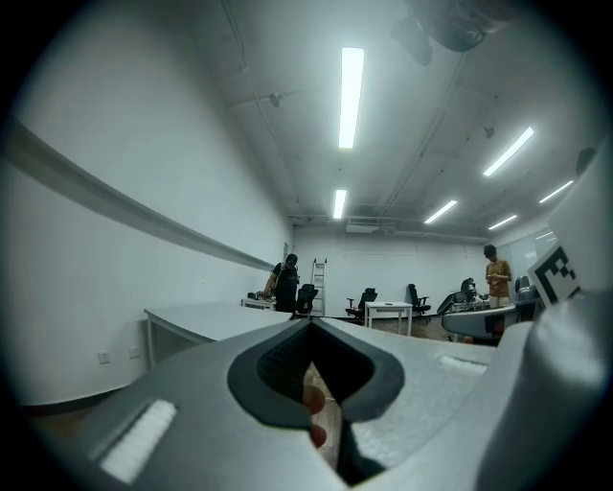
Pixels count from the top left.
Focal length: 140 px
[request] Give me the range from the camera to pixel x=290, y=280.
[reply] Depth: 2.215 metres.
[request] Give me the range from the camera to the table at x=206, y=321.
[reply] Depth: 0.831 metres.
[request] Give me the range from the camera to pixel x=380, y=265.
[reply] Depth: 4.226 metres.
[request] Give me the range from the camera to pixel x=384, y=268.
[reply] Depth: 4.181 metres.
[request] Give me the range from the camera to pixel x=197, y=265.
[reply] Depth: 1.318 metres.
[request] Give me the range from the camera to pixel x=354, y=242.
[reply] Depth: 4.508 metres.
